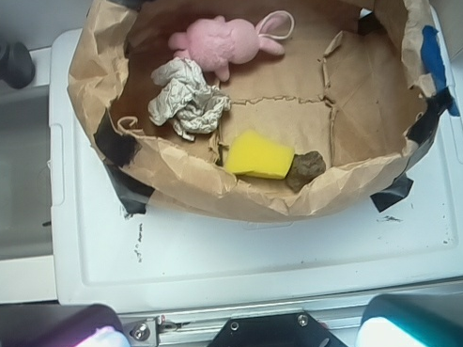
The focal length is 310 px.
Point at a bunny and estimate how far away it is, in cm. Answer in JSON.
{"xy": [216, 42], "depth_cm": 26.9}
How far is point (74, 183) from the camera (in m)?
0.31
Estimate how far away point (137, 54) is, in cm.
31.5
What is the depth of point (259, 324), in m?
0.28
